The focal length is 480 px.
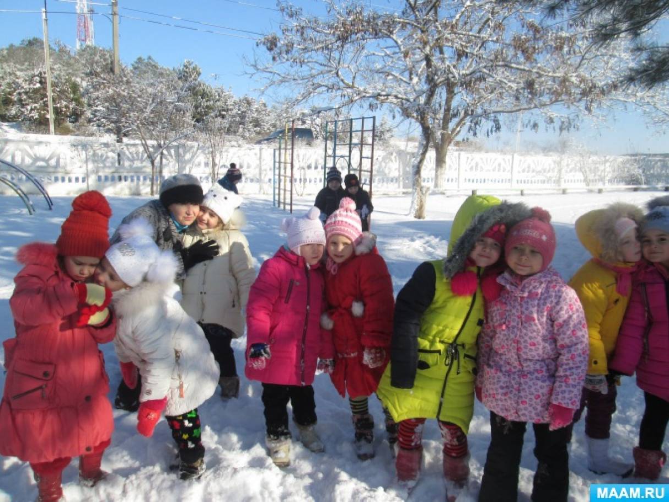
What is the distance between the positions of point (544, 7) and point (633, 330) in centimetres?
389

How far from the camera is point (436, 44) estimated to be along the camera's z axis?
10.7 meters

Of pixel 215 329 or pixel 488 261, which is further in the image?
pixel 215 329

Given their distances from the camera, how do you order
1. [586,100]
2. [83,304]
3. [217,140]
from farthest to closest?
1. [217,140]
2. [586,100]
3. [83,304]

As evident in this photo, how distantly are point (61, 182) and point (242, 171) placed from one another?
6.35 m

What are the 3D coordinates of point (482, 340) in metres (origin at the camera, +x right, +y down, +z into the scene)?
(0.75, 0.45, 2.43)

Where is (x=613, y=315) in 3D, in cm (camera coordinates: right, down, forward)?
(142, 33, 245)

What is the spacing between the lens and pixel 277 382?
2.63 m

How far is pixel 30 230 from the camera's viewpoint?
7.98 metres

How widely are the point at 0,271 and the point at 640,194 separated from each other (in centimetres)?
1947

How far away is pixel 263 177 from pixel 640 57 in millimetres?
15741

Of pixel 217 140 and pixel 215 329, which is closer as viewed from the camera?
pixel 215 329

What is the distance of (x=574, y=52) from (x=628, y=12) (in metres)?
8.35

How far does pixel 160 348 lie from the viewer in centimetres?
223

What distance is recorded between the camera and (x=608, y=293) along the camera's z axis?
2.42 metres

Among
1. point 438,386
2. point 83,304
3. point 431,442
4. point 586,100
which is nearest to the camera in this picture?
point 83,304

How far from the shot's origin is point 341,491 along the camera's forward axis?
2.34m

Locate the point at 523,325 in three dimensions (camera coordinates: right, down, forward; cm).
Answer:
(87, 35, 221)

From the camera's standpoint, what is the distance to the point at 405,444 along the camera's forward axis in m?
2.50

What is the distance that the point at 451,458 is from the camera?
249 cm

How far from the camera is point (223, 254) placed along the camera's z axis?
3111 millimetres

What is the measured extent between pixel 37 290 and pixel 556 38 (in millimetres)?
12095

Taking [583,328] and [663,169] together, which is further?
[663,169]
